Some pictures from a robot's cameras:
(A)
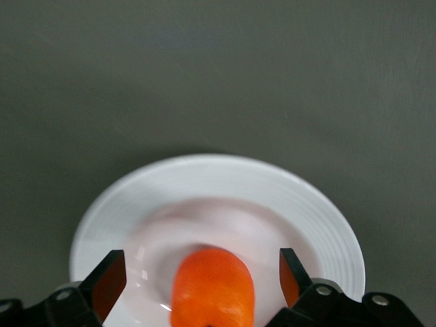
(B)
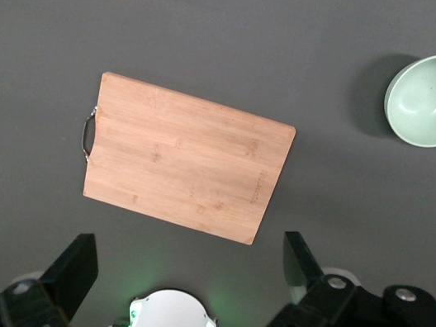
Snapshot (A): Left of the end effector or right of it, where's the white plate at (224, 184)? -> Right
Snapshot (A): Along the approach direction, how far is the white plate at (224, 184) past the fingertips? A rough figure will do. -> 0.02 meters
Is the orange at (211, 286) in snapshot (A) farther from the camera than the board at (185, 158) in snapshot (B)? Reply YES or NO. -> NO
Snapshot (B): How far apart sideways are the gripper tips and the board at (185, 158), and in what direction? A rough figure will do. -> 0.04 meters to the left
